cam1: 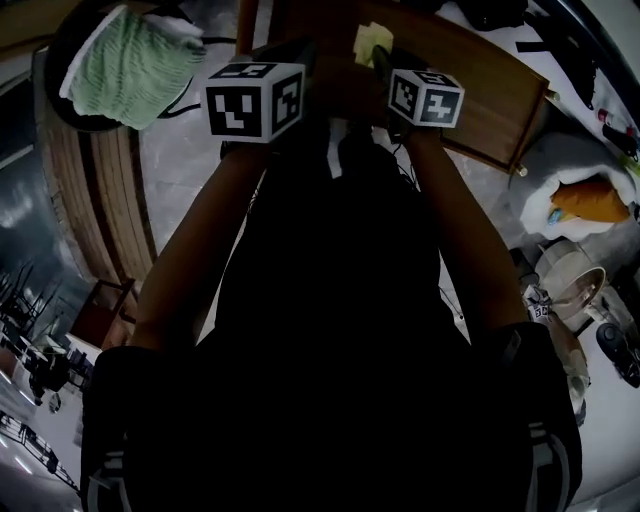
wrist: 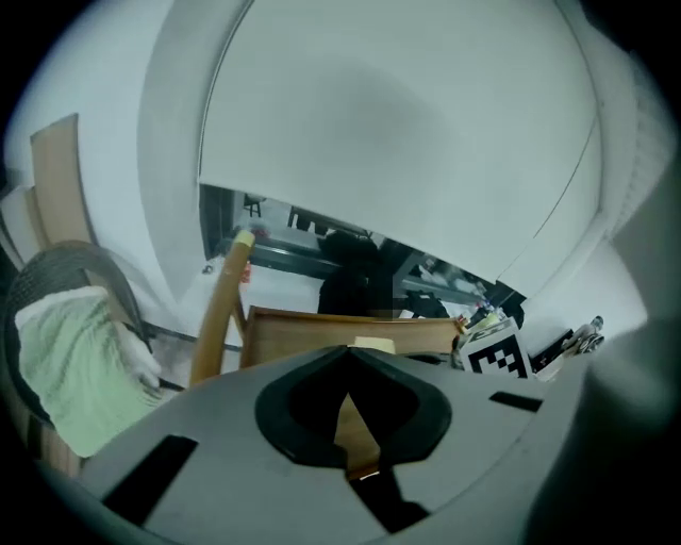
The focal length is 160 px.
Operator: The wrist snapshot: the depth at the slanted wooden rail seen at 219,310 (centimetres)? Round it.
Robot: 13 cm
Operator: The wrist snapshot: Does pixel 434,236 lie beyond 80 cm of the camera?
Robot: no
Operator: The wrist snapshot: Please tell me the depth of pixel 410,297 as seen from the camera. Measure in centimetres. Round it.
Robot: 95 cm
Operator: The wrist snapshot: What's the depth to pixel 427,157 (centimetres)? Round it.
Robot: 40 cm
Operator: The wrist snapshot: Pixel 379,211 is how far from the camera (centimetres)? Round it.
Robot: 51 cm
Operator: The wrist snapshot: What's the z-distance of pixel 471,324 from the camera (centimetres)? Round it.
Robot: 99 cm
